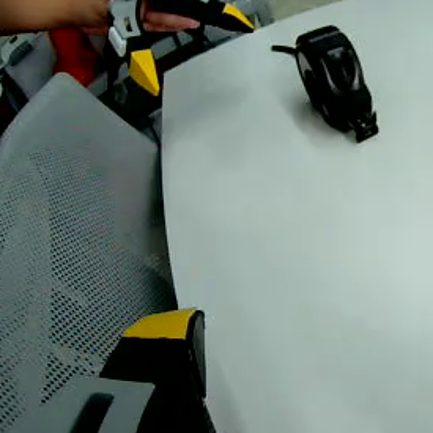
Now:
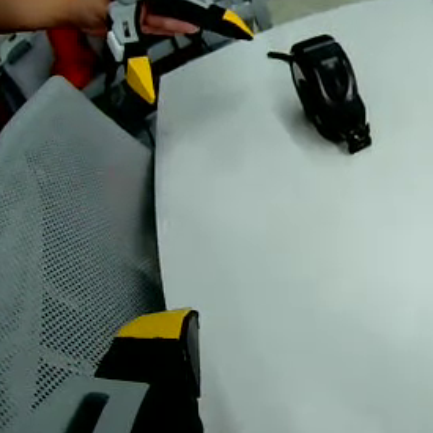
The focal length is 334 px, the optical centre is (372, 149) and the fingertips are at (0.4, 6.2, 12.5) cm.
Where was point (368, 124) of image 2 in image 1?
[375, 112]
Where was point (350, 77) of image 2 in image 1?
[356, 67]
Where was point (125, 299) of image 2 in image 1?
[132, 294]
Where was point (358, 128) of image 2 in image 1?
[365, 117]
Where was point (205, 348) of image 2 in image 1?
[210, 349]
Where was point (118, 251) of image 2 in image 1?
[127, 246]
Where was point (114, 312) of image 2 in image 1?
[123, 306]
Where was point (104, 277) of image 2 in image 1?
[111, 272]
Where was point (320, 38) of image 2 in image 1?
[325, 29]
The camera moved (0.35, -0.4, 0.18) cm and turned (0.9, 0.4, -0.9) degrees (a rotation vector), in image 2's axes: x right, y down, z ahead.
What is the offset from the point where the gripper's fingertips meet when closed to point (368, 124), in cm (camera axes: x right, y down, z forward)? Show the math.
Same point in image 1: (375, 112)
Lens distortion: small
Corrected for the turn = (375, 112) rotated by (-0.9, -0.4, 0.9) degrees = (373, 117)
Parallax in y = 117 − 124 = -7 px, too small to triangulate
Estimated depth ≈ 29.5 cm
Right of the camera = (x − centre x) × depth / focal length = (368 − 372) × 29.5 / 334 = -0.4 cm
Down from the camera = (y − centre y) × depth / focal length = (124 − 149) × 29.5 / 334 = -2.2 cm
Offset = (right, down, depth) − fingertips = (-0.4, -2.2, 29.5) − (0.4, 6.2, 12.5) = (-0.8, -8.4, 17.0) cm
Between the fingers? no
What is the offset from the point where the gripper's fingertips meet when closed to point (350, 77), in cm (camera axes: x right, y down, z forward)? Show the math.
Same point in image 1: (356, 67)
Lens distortion: small
Corrected for the turn = (356, 67) rotated by (-0.9, -0.4, 0.9) degrees = (355, 72)
Parallax in x = 355 − 350 = 5 px, too small to triangulate
Estimated depth ≈ 28.4 cm
Right of the camera = (x − centre x) × depth / focal length = (350 − 372) × 28.4 / 334 = -1.9 cm
Down from the camera = (y − centre y) × depth / focal length = (77 − 149) × 28.4 / 334 = -6.1 cm
Offset = (right, down, depth) − fingertips = (-1.9, -6.1, 28.4) − (0.4, 6.2, 12.5) = (-2.3, -12.3, 15.9) cm
Between the fingers? no
